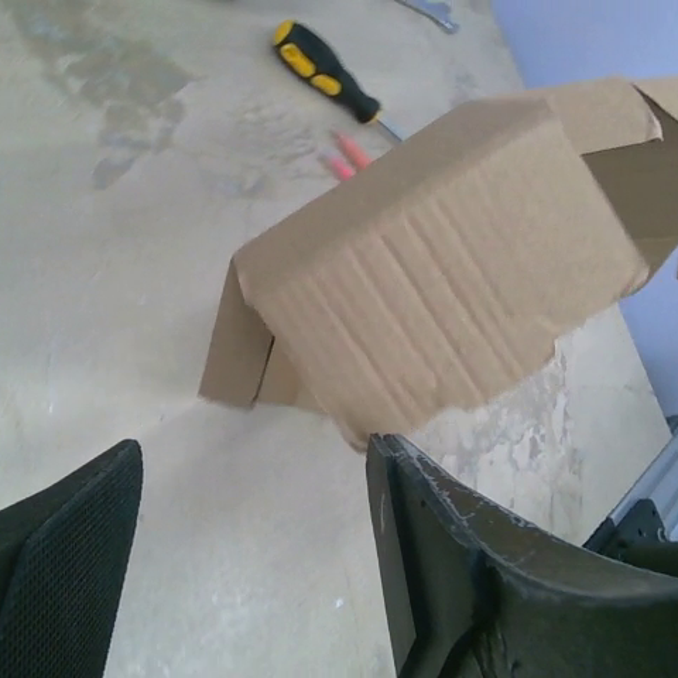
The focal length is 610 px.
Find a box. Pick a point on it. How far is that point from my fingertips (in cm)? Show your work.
Where the fingertips would meet: at (263, 444), depth ≈ 14.8 cm
Box: at (408, 290), depth ≈ 14.7 cm
Ahead = object depth - fingertip depth = 14.7 - 14.8 = -0.1 cm
Right of the fingertips ≈ 3.5 cm
Down from the fingertips ≈ -3.7 cm
Total distance = sqrt(ahead^2 + right^2 + down^2) = sqrt((-0.1)^2 + 3.5^2 + (-3.7)^2) = 5.1 cm
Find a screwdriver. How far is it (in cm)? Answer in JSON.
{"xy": [305, 52], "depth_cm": 43.4}
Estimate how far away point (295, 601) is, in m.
0.333
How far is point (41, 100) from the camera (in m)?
0.323
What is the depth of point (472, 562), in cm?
8.2
